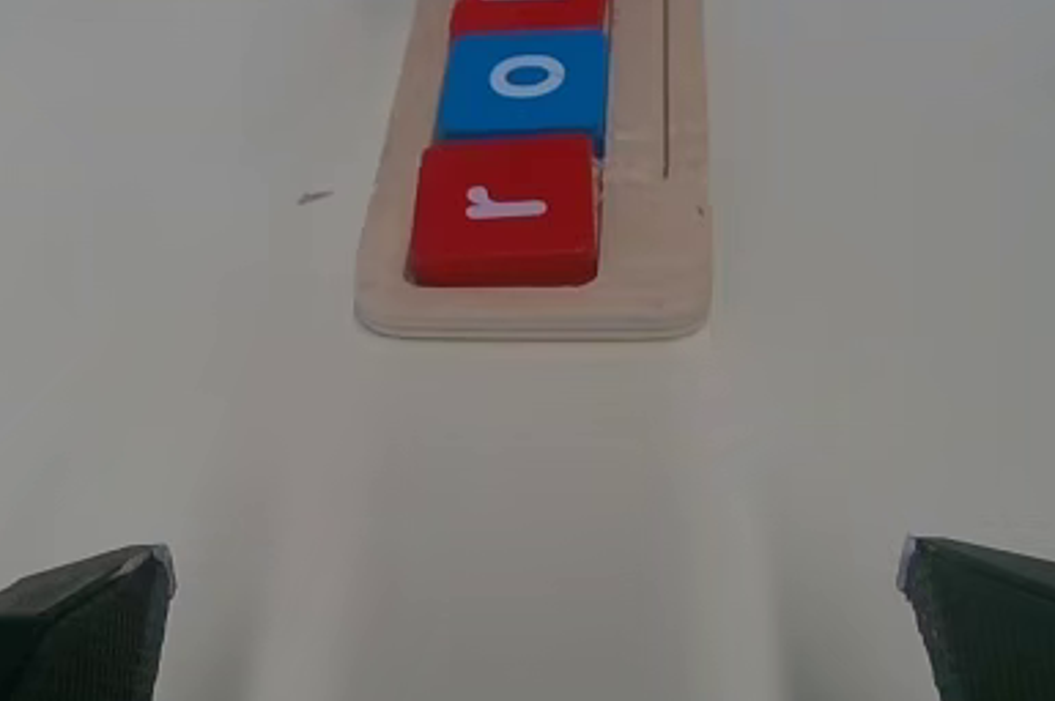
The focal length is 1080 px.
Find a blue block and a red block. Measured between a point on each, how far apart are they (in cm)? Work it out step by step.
Blue block: pixel (513, 83), depth ≈ 22.4 cm
Red block: pixel (500, 206), depth ≈ 20.4 cm
Difference in the image plane ≈ 3.2 cm
Depth difference = 22.4 - 20.4 = 2.0 cm
Straight-line distance = sqrt(difference in the image plane^2 + depth difference^2) = sqrt(3.2^2 + 2.0^2) = 3.8 cm
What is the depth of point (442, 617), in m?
0.167
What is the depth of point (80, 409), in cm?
20.1
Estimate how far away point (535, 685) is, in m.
0.159
